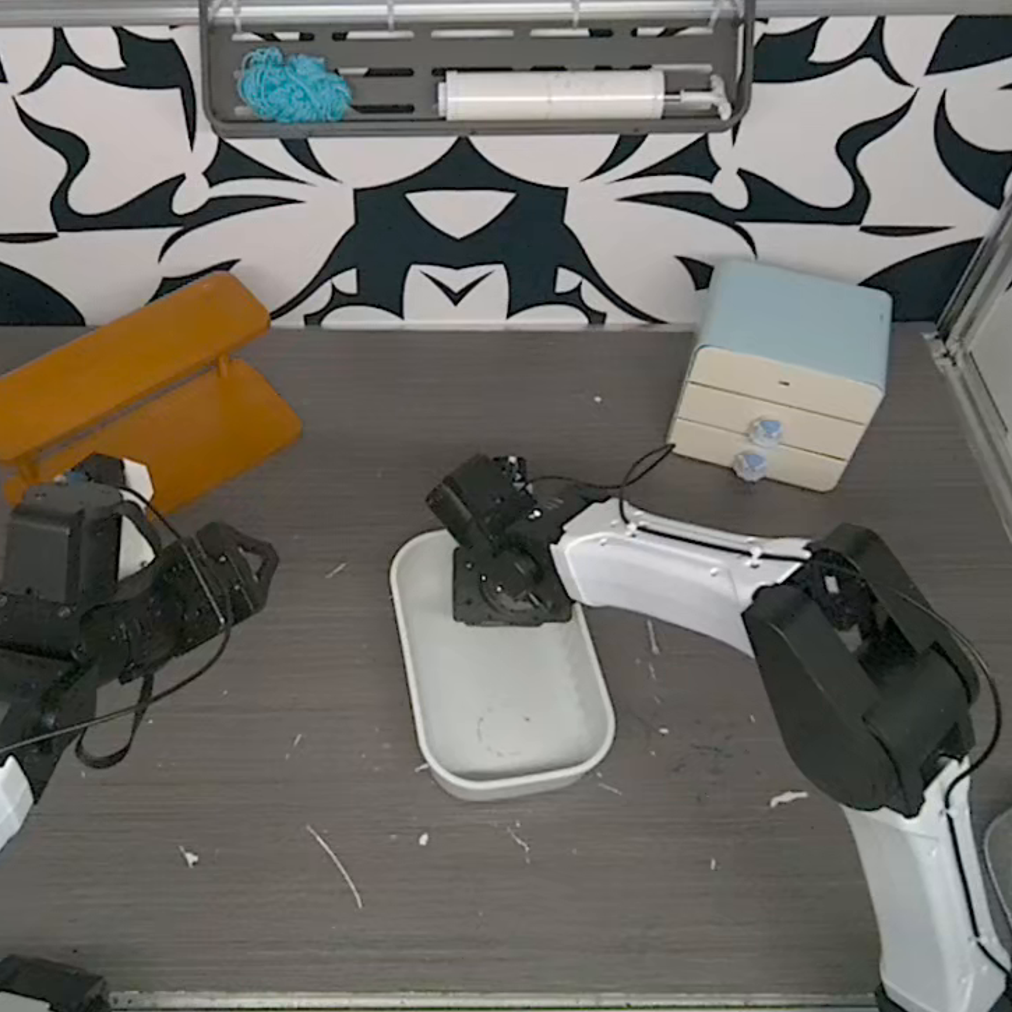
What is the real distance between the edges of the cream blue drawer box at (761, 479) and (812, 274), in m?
0.21
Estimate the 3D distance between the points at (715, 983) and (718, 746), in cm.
18.8
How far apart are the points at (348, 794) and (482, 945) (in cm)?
15.9
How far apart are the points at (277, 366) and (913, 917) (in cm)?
82.3
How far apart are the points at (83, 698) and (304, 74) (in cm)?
58.4
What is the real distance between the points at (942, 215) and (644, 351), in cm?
34.5
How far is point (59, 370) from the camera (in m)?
0.99
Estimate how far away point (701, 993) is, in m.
0.79
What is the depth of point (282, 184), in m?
1.11
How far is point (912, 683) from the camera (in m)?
0.56
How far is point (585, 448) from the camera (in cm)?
112.4
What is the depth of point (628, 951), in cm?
81.2
